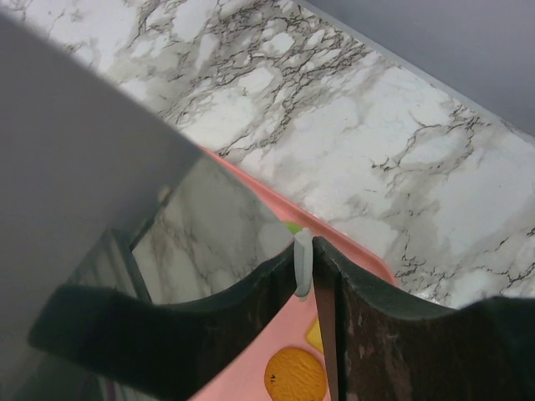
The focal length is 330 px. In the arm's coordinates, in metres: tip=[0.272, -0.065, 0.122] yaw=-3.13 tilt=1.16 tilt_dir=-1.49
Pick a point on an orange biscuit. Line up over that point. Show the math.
Orange biscuit: pixel (294, 376)
Going straight down, the gripper lands at: (287, 267)
Offset right in the image ≈ 0.004 m
Offset up in the image ≈ -0.075 m
Image right, in the arm's axes = (cos(yaw), sin(yaw)) = (cos(-3.13), sin(-3.13)) = (-1.000, -0.012)
Image up, in the arm's axes = (-sin(yaw), cos(yaw)) = (0.012, -1.000)
Move = offset right × image right + offset up × image up = 0.004 × (-1.000, -0.012) + (-0.075) × (0.012, -1.000) = (-0.005, 0.075) m
Target = tip + move = (0.272, -0.065) + (-0.005, 0.075) = (0.267, 0.010) m
Distance to move = √((-0.005)² + 0.075²) = 0.075 m
Lined up already (within 0.02 m)? 0.075 ≥ 0.02, so no
